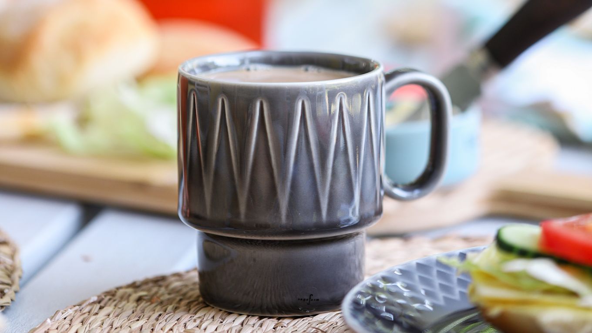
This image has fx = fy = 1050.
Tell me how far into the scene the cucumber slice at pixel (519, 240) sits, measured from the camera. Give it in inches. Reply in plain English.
Along the camera's viewing axis, the cucumber slice at pixel (519, 240) is 15.1 in out.

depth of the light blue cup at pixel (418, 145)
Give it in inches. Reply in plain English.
Along the camera's viewing axis, the light blue cup at pixel (418, 145) is 23.6 in out.

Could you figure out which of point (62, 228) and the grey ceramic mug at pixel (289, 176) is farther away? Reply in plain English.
Of point (62, 228) and the grey ceramic mug at pixel (289, 176), the more distant from the viewpoint is point (62, 228).

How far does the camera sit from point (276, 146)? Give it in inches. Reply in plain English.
The camera depth at point (276, 146) is 16.4 in.

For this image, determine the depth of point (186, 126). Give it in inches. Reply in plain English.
From the viewpoint of this photo, point (186, 126) is 17.1 in away.

